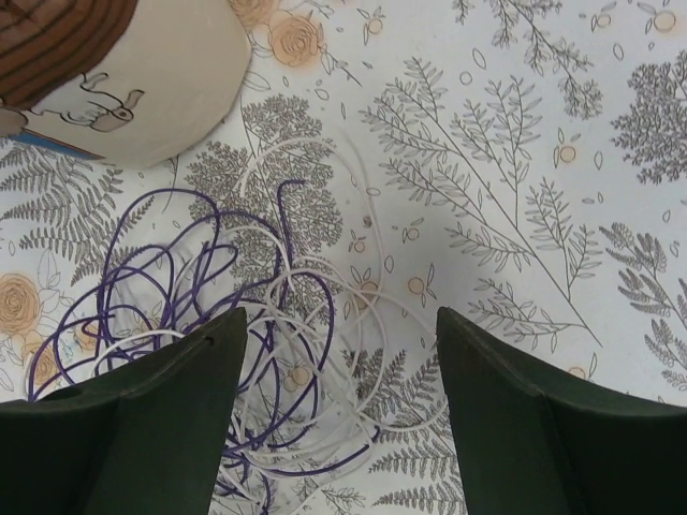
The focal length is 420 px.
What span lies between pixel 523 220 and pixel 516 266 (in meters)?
0.023

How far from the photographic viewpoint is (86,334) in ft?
0.840

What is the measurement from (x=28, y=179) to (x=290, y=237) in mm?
177

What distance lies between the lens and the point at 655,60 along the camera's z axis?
194 mm

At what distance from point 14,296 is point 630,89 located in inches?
14.46

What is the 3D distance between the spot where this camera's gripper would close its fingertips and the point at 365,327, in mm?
76

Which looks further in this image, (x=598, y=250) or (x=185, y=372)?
(x=598, y=250)

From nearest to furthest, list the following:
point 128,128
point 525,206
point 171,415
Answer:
point 171,415 < point 128,128 < point 525,206

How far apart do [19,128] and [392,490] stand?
0.767ft

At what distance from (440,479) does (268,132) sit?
0.674 feet

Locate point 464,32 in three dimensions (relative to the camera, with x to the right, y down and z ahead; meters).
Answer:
(0.061, -0.116, 0.211)

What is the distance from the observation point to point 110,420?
0.064m

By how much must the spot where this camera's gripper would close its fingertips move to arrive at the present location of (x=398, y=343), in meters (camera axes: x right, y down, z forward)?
(0.030, 0.023, 0.070)

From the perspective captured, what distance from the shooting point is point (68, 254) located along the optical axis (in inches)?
10.15

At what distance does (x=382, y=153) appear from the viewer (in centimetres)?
22.0

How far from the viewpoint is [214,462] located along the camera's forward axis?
0.113 meters

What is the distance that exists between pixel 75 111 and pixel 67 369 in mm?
176

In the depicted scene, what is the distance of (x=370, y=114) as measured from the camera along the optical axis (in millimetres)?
220

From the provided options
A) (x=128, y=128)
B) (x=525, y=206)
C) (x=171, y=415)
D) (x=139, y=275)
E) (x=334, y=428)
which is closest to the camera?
(x=171, y=415)

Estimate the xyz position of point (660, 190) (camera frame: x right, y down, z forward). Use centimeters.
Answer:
(14.8, -3.4, 19.5)

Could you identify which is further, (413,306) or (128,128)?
(413,306)

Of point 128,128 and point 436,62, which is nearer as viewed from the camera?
point 128,128

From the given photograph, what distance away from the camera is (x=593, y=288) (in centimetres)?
20.1

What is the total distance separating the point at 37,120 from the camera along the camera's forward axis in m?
0.152

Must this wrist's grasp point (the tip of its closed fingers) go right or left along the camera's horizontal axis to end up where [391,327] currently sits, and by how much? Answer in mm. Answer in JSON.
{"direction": "right", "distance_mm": 26}

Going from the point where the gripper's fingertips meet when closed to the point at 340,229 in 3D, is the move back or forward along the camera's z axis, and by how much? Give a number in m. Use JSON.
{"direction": "forward", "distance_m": 0.075}

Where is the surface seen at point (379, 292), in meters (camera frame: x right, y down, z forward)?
(0.019, 0.016, 0.221)
